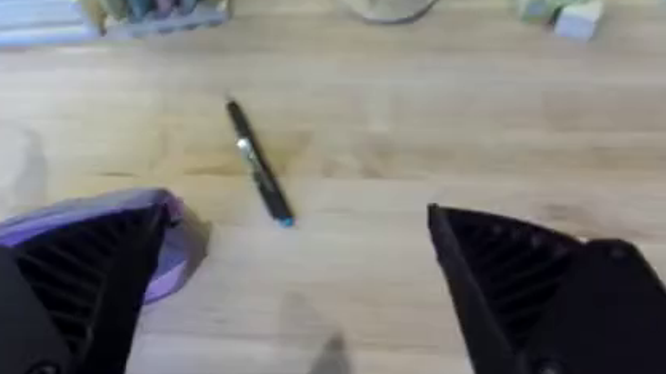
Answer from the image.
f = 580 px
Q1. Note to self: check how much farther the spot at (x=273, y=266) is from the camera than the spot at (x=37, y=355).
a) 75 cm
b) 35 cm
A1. b

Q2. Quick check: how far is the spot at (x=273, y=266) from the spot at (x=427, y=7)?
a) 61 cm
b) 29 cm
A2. b

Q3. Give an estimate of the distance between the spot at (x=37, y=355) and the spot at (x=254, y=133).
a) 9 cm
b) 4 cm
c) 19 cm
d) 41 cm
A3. d

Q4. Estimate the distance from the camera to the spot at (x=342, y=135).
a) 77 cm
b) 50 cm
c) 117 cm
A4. b

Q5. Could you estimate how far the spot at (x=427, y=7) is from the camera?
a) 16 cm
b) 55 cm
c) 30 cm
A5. b

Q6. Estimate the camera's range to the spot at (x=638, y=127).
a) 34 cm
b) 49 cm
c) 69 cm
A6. b

